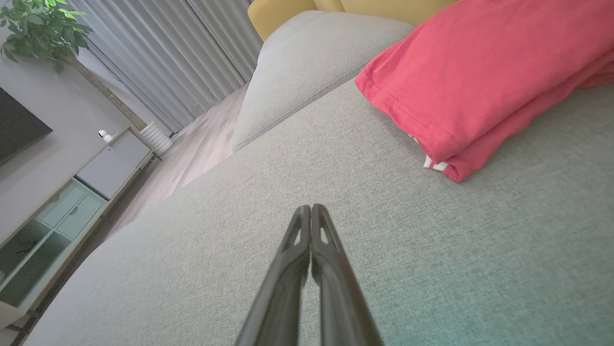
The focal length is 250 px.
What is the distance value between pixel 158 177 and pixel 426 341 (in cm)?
274.1

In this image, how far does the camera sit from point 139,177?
292.9 centimetres

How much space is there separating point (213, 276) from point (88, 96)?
12.079ft

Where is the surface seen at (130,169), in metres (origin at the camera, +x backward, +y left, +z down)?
(-2.475, 1.763, -0.033)

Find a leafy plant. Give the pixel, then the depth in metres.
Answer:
[40, 26], 2.287 metres

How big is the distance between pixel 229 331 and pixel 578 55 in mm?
284

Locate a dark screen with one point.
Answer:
(9, 127)

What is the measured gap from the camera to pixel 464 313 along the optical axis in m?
0.12

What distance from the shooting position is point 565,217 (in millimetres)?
118

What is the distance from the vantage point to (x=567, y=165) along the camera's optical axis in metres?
0.13

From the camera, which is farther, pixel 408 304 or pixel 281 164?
pixel 281 164

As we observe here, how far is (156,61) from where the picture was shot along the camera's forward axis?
339.4cm

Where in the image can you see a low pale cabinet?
(60, 208)

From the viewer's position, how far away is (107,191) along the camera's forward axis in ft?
7.02

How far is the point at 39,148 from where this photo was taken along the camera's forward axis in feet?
6.97

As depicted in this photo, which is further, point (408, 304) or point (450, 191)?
point (450, 191)

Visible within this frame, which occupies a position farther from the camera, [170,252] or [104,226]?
[104,226]

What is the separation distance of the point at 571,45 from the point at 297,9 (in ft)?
8.90

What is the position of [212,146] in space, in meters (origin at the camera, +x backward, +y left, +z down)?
(-2.104, 0.787, -0.215)

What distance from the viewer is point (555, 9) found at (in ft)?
0.52
